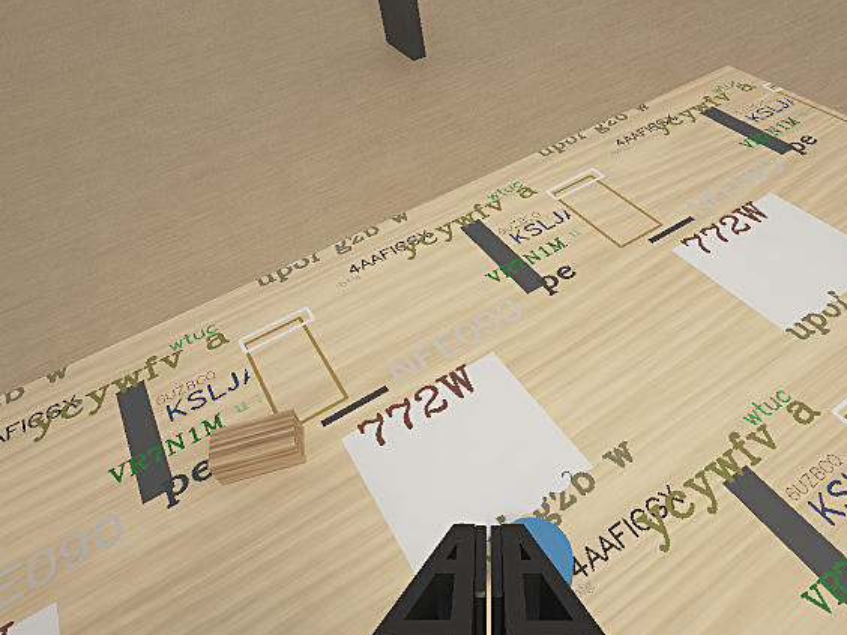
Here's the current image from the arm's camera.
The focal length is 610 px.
1. How far are the tips of the gripper jaws from pixel x=256, y=523? In cm, please. A rough figure will do. Answer in a sentence.
The gap is 39 centimeters.
2. Relative to where the hand is now, is the block left or right? Tell me briefly.
Left, I think.
3. Check whether pixel x=173, y=569 lies right of the TCP.
Nope
4. Is pixel x=173, y=569 higher or lower than the gripper's aim point in the wrist camera, and by what distance? In cm, please. A rough figure will do. Answer in a sentence.
I'd say 24 centimeters down.
5. How far are you from pixel x=329, y=538? Measure from the fingertips. In cm, please. A rough figure will do. Tell me briefly.
About 36 centimeters.
6. If we only count the gripper's forward direction, how far is the block from the fingertips? In cm, please. A rough figure will do. Tell me briefly.
31 centimeters forward.
